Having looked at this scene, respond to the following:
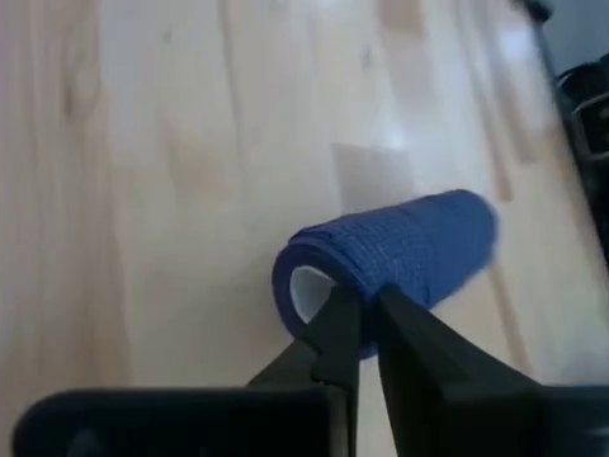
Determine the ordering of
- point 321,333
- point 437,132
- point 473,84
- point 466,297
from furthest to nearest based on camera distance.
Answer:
point 473,84
point 437,132
point 466,297
point 321,333

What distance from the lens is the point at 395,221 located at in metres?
0.13

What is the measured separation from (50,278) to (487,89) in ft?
0.89

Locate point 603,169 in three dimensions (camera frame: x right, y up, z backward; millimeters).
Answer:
(226, 45, -293)

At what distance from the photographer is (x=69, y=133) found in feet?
0.43

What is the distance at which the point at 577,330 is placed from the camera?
255 millimetres

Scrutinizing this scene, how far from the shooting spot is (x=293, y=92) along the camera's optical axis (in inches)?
7.21

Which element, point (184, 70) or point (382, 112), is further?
point (382, 112)

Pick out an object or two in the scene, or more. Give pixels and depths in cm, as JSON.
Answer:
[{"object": "roll", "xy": [393, 259], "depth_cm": 11.2}]

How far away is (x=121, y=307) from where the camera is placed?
12.6 centimetres

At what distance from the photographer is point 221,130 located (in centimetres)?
15.9

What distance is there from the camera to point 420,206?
14.1 centimetres

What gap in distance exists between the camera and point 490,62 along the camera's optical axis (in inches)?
11.18

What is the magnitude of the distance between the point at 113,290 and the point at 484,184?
0.21 m

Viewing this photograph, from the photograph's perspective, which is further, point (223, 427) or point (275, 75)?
point (275, 75)

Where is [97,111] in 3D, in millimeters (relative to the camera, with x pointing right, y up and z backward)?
(-67, 38, -138)

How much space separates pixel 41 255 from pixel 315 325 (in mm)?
86

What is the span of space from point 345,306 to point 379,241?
2.9 centimetres
